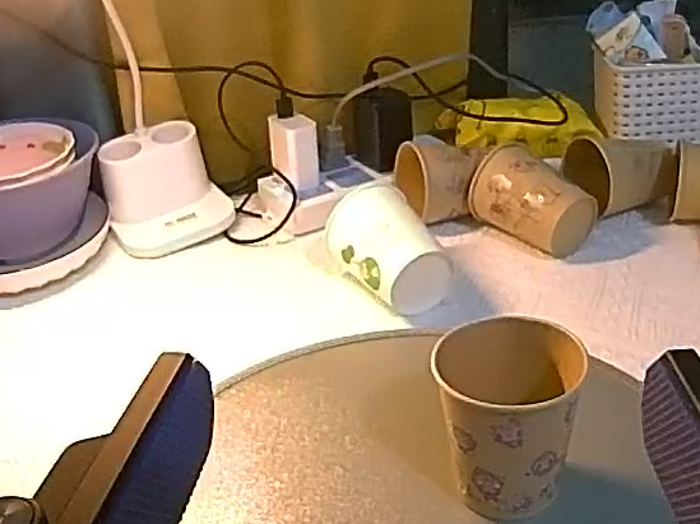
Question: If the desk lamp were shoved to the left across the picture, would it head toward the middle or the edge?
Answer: the edge

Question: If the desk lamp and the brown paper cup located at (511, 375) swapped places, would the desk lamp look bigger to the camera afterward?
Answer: yes

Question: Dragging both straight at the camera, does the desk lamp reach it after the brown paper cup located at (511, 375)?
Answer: yes

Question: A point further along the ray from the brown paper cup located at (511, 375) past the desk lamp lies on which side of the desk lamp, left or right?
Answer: left

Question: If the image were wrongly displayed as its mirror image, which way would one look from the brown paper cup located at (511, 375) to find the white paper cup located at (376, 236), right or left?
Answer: right

